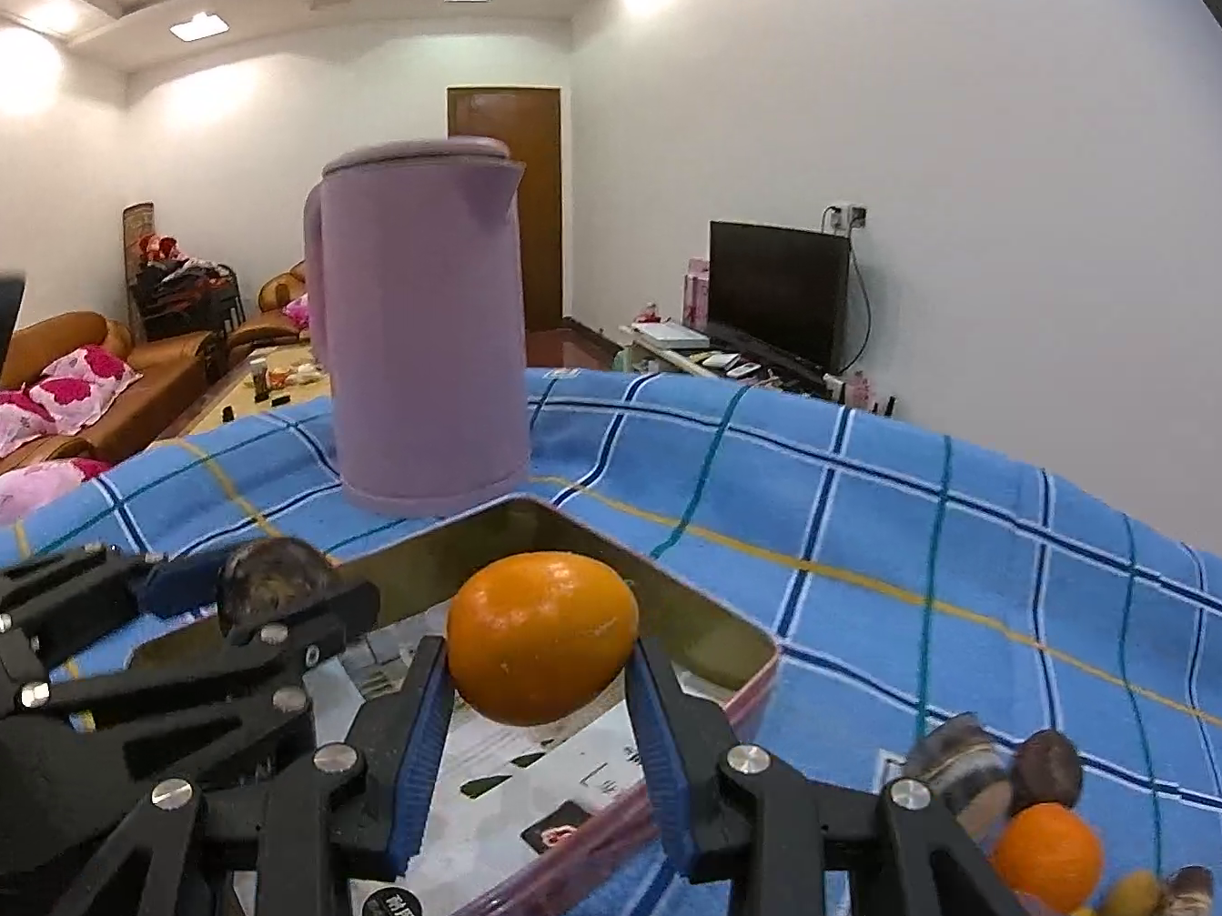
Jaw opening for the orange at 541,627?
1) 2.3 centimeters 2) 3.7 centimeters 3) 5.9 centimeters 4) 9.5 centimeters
2
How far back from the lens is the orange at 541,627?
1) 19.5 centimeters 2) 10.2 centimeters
2
